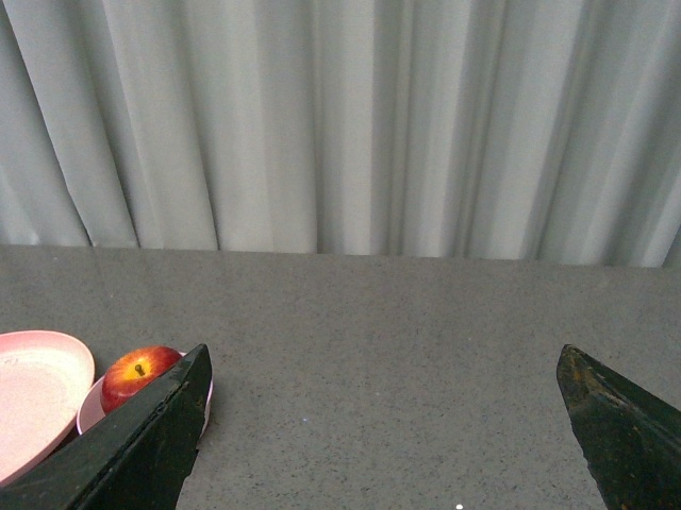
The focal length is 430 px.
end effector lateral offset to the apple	left by 0.179 meters
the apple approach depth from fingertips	0.196 meters
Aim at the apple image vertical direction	down
